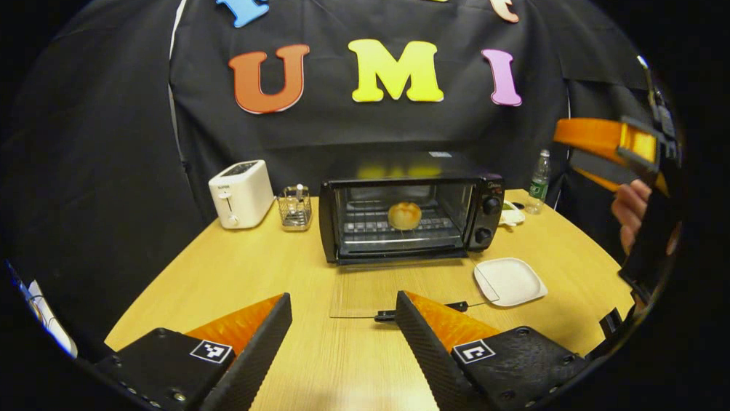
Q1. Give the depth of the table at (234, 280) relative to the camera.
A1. ~37.5cm

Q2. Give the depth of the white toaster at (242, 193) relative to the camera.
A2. ~51.0cm

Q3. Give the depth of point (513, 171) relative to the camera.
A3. ~81.6cm

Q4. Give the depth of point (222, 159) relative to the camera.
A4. ~76.1cm

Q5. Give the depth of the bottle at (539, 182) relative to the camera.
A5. ~53.0cm

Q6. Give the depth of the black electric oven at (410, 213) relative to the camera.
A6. ~45.2cm

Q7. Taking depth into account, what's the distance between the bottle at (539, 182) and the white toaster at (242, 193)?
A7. ~80.3cm

